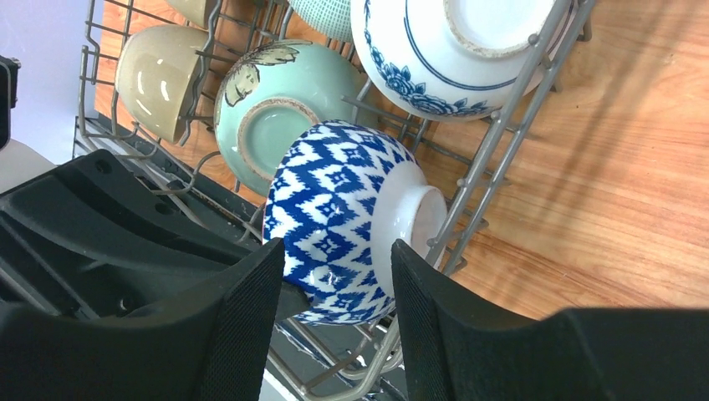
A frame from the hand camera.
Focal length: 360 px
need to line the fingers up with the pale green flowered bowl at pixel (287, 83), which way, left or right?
left
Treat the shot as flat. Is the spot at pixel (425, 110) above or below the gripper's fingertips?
above
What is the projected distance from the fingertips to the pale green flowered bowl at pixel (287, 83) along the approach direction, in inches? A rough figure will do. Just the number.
4
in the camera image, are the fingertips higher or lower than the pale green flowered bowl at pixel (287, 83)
lower
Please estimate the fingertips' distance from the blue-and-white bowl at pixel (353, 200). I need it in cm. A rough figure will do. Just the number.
2
